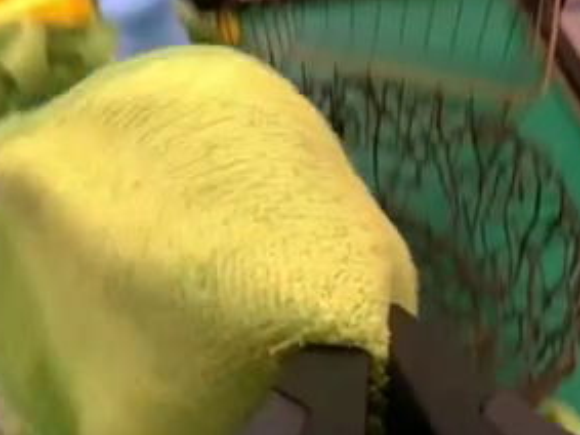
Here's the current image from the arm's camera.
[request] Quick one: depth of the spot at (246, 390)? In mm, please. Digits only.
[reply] 100
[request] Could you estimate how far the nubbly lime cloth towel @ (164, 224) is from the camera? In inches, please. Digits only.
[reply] 5
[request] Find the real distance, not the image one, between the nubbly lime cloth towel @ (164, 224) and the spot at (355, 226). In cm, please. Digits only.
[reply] 3
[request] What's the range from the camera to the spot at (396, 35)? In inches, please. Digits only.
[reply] 30
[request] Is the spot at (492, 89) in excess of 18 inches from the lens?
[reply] yes
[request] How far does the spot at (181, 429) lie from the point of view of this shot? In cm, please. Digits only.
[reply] 11
